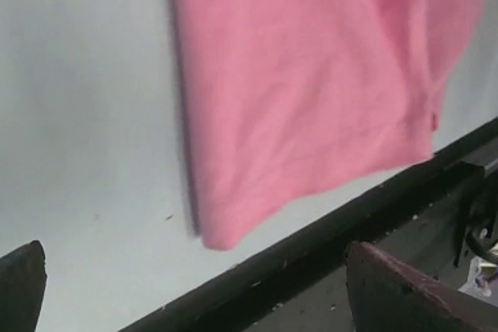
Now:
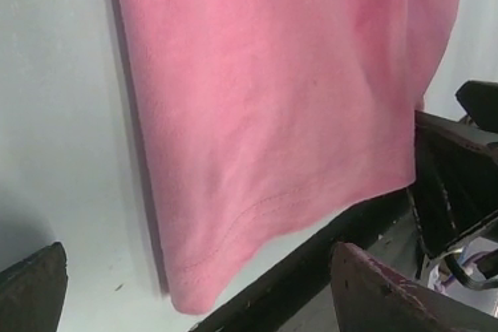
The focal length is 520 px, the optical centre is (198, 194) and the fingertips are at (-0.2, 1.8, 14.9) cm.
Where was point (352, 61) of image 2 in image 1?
[374, 42]
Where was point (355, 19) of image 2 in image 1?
[378, 3]
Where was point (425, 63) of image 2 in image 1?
[447, 51]
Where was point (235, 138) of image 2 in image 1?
[265, 101]
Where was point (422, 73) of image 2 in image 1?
[444, 61]
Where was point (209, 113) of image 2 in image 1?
[241, 76]
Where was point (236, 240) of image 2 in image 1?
[263, 192]
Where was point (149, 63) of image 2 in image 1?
[192, 27]
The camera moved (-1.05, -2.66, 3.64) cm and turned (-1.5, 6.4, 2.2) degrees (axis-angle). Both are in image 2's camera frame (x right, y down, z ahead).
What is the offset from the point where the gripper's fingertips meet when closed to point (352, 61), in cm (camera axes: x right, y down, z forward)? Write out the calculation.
Match in image 1: (374, 42)
Lens distortion: small
With the camera's turn undone = (374, 42) rotated by (1.5, -6.4, -2.2) degrees = (307, 27)
Shift in x = 307 - 352 = -45 px
Pixels from centre = 307 - 198 = 109 px
Depth = (focal length * move right - pixels from centre * move ahead) / shift = (520 * (-1.05) - 109 * 3.64) / (-45) = (-546 - 396.76) / (-45) = -942.76 / (-45) = 21.0 cm
Right of the camera = (x - centre x) * depth / focal length = (352 - 198) * 21.0 / 520 = 6.2 cm
Down from the camera = (y - centre y) * depth / focal length = (61 - 194) * 21.0 / 520 = -5.4 cm
Offset = (right, down, depth) - fingertips = (6.2, -5.4, 21.0) - (-0.2, 1.8, 14.9) = (6.4, -7.2, 6.1) cm
Would the fingertips close on that exact spot? no
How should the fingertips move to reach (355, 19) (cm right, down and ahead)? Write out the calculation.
Match in image 1: (378, 3)
Lens distortion: small
With the camera's turn undone = (378, 3) rotated by (1.5, -6.4, -2.2) degrees = (309, -12)
Shift in x = 309 - 355 = -46 px
Pixels from centre = 309 - 198 = 111 px
Depth = (focal length * move right - pixels from centre * move ahead) / shift = (520 * (-1.05) - 111 * 3.64) / (-46) = (-546 - 404.04) / (-46) = -950.04 / (-46) = 20.7 cm
Right of the camera = (x - centre x) * depth / focal length = (355 - 198) * 20.7 / 520 = 6.2 cm
Down from the camera = (y - centre y) * depth / focal length = (19 - 194) * 20.7 / 520 = -7.0 cm
Offset = (right, down, depth) - fingertips = (6.2, -7.0, 20.7) - (-0.2, 1.8, 14.9) = (6.4, -8.8, 5.8) cm
Would the fingertips close on that exact spot? no
